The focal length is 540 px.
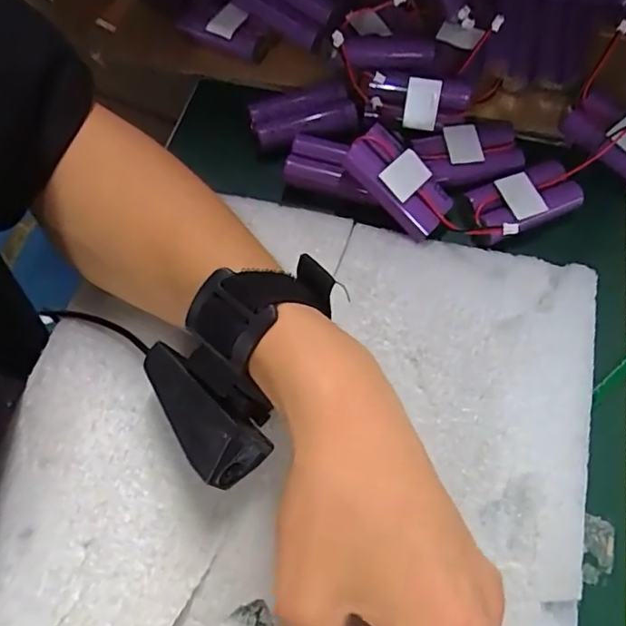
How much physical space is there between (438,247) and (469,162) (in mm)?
58

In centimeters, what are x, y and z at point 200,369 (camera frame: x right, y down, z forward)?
(-4.9, 2.5, 23.9)

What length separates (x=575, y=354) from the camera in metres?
0.275

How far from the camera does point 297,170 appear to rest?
0.332 meters

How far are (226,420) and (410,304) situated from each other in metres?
0.122

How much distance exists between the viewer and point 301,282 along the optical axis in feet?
0.769

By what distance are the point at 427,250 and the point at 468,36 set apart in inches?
6.42

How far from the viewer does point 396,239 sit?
31.5 centimetres

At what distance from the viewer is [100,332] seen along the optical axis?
0.969 ft

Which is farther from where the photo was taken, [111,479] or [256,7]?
[256,7]

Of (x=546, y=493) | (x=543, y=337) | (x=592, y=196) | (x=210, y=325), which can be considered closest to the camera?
(x=210, y=325)

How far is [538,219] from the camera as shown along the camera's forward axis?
0.314 m

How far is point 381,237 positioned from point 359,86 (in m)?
0.108

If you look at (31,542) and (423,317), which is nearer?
(31,542)

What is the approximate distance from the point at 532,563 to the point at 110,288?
0.234m

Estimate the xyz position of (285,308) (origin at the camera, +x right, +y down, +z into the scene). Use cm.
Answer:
(-1.1, -0.2, 21.5)

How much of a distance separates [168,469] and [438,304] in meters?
0.161

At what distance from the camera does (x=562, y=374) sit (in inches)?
10.65

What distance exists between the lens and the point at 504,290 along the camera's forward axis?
295 millimetres

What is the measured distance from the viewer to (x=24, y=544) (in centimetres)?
24.2

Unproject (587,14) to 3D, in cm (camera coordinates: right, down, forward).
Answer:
(19.5, -21.2, 37.3)

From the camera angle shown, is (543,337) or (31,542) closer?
(31,542)

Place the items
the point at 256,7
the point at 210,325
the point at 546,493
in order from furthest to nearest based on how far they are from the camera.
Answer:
the point at 256,7
the point at 546,493
the point at 210,325
